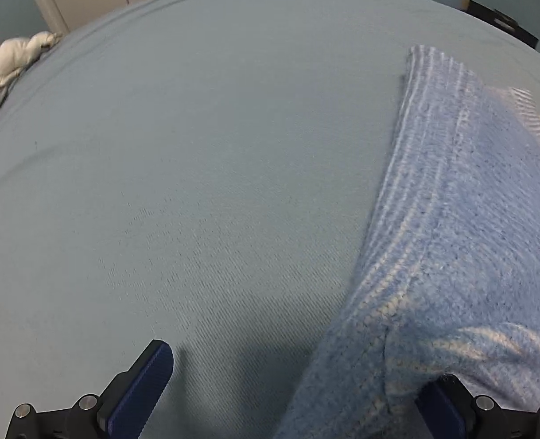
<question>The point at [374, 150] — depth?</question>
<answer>About 5.9 in.</answer>
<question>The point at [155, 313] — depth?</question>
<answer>About 4.6 in.</answer>
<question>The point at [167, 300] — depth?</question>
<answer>About 4.7 in.</answer>
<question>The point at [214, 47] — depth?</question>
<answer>About 8.9 in.</answer>
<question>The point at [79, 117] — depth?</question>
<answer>About 8.1 in.</answer>
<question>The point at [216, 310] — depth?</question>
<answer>About 4.6 in.</answer>
